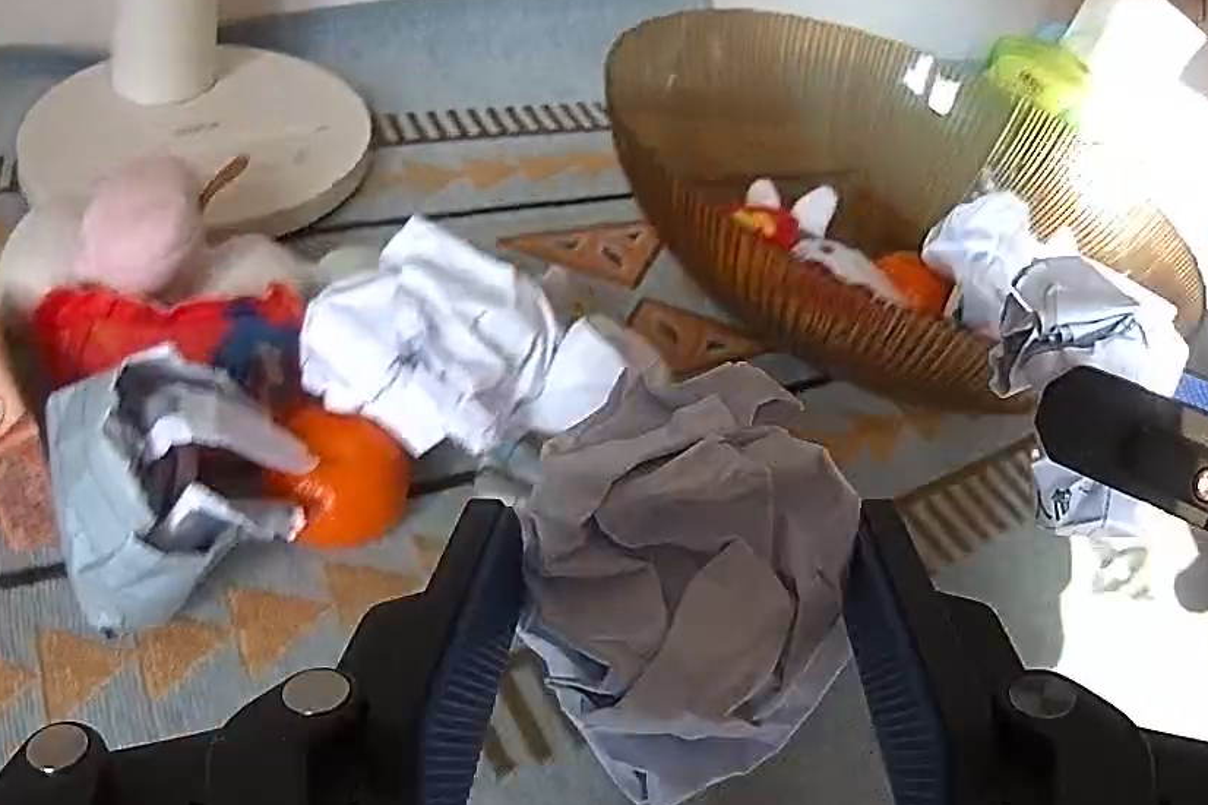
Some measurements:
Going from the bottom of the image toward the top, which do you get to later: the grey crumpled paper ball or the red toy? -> The red toy
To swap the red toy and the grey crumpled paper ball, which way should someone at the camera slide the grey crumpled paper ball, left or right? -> Left
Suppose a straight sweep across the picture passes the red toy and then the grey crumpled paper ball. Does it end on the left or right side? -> Right
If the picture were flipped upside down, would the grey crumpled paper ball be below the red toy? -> No
